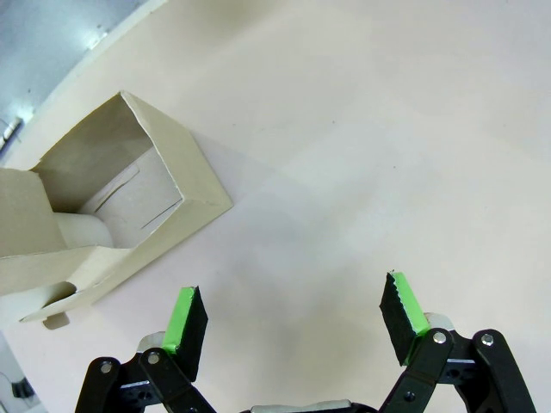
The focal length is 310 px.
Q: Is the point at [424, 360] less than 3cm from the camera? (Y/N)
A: N.
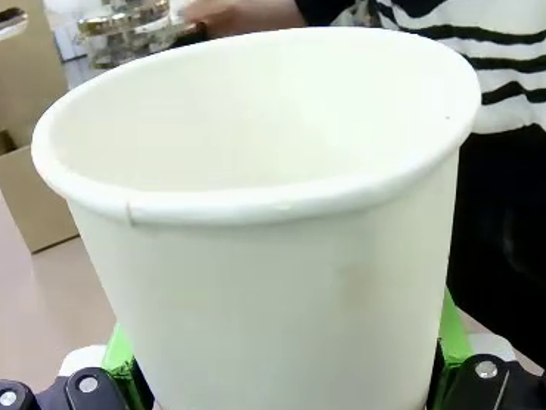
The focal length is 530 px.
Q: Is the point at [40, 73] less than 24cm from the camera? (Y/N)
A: N.
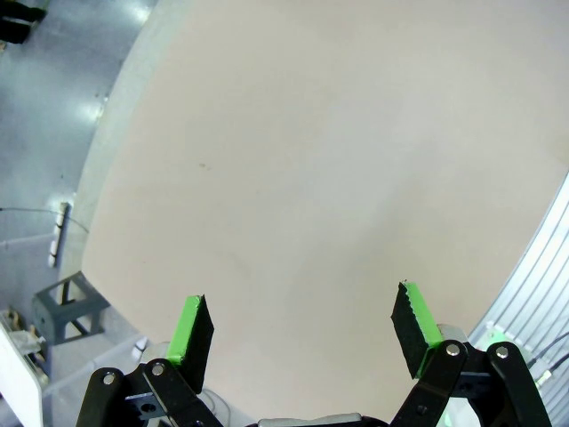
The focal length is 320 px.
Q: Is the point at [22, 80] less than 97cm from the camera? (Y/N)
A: N.
